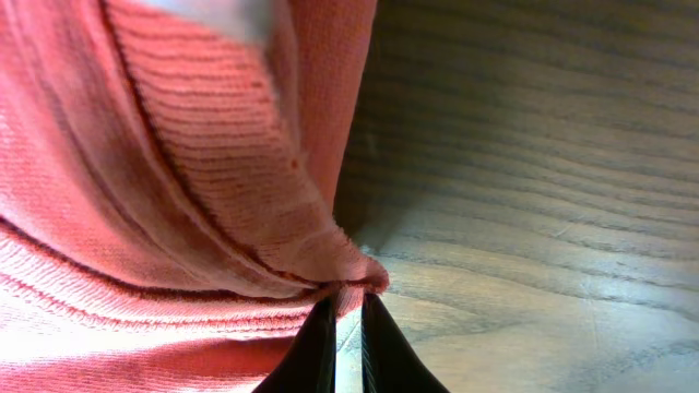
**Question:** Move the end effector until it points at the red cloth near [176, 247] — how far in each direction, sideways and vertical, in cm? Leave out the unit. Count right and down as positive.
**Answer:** -4.4, -2.1

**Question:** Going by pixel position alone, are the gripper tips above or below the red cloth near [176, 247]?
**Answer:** below

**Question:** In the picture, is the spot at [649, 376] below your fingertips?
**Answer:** yes

